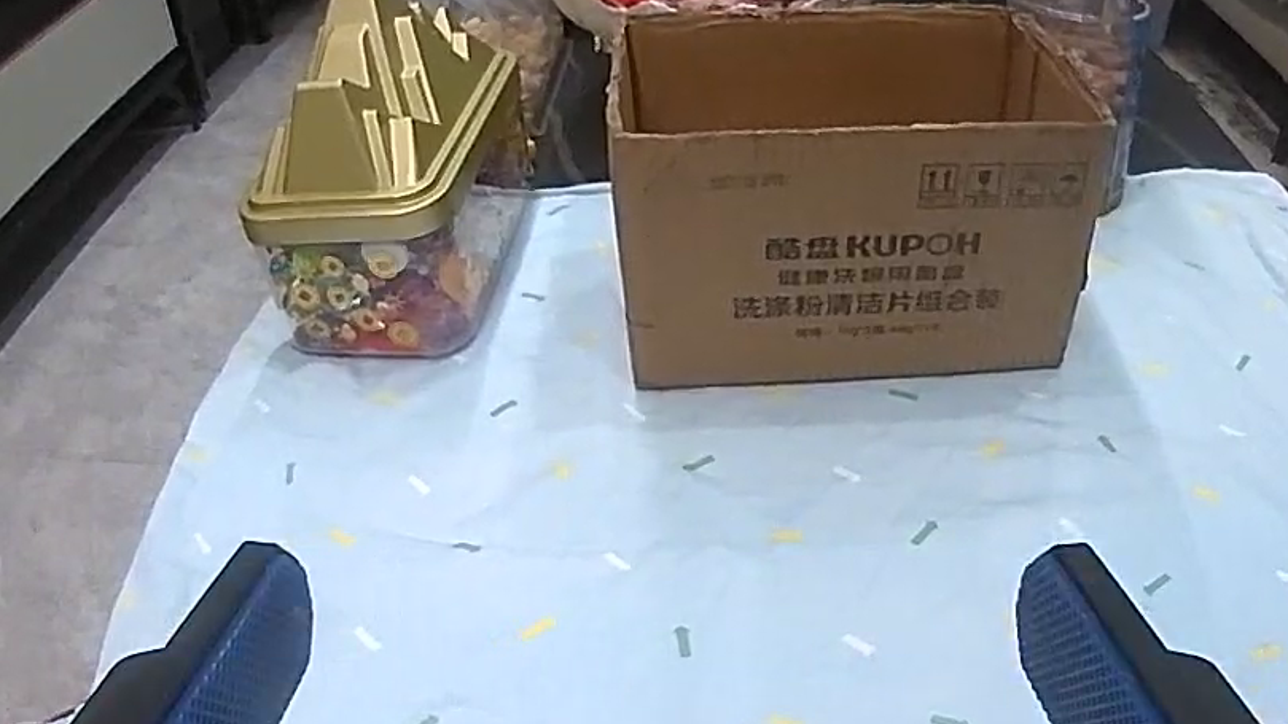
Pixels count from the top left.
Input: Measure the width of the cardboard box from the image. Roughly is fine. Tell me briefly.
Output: Something like 23 centimeters.
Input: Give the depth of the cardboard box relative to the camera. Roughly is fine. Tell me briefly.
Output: 43 centimeters.
